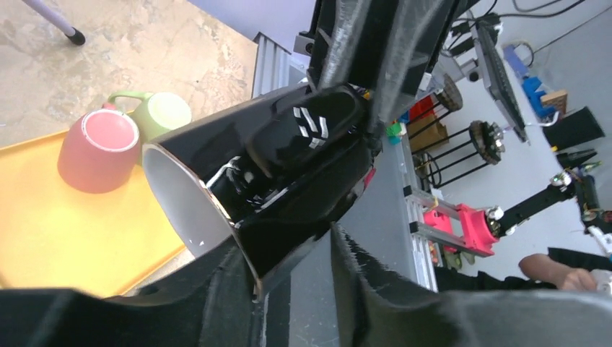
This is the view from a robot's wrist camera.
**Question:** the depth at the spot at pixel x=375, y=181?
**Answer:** 84.3 centimeters

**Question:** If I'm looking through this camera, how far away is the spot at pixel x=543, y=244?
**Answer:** 204.8 centimeters

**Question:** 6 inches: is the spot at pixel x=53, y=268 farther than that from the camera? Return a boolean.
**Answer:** true

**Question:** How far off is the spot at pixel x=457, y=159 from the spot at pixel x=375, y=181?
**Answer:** 202.2 centimeters

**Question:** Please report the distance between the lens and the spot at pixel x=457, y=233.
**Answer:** 103.7 centimeters

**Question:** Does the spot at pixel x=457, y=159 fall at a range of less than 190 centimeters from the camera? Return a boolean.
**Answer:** false

